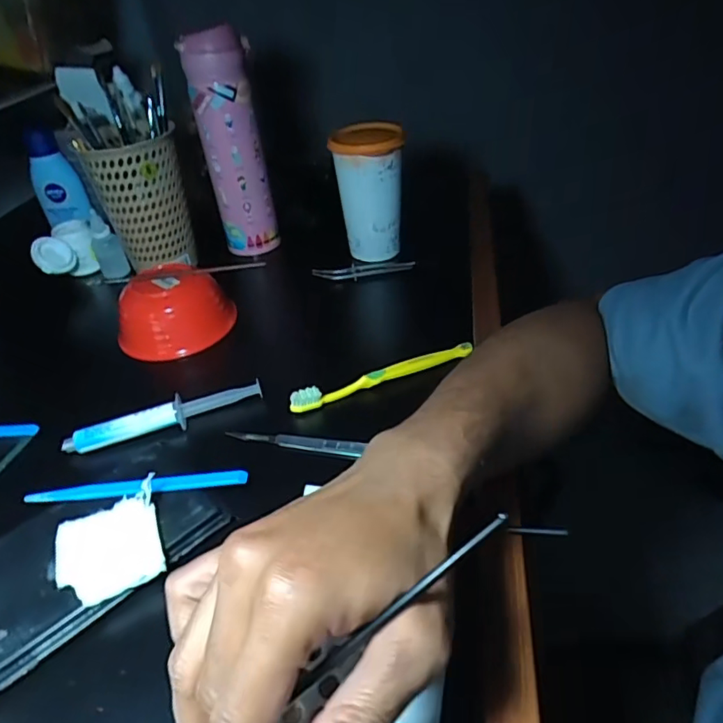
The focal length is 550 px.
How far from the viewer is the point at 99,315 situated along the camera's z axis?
640 mm

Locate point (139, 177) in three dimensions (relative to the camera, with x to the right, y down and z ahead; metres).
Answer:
(-0.216, -0.178, 0.533)

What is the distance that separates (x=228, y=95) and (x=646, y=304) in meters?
0.427

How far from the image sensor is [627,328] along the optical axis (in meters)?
0.355

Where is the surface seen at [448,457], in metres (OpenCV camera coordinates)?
(0.040, 0.044, 0.253)

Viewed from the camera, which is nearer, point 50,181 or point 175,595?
point 175,595

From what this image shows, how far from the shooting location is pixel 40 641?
11.13 inches

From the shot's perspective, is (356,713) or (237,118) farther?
(237,118)

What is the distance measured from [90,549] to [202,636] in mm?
139

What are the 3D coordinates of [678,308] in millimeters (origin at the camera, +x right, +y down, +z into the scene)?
(189, -31, 327)

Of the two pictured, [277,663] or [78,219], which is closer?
[277,663]

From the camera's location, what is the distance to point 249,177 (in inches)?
23.00

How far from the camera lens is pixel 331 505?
0.736 feet

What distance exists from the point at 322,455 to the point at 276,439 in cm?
3.7

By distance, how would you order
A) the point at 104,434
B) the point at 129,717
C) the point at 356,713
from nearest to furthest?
1. the point at 356,713
2. the point at 129,717
3. the point at 104,434

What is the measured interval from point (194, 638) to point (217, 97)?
1.607 ft

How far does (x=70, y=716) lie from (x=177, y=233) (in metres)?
0.450

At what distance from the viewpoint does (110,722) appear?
0.262m

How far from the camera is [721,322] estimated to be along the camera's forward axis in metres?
0.306

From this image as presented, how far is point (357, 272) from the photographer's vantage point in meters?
0.564

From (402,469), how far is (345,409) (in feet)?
0.614

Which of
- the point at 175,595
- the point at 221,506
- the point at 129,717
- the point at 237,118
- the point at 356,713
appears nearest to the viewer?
the point at 356,713

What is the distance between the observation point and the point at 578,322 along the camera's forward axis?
38.1 centimetres
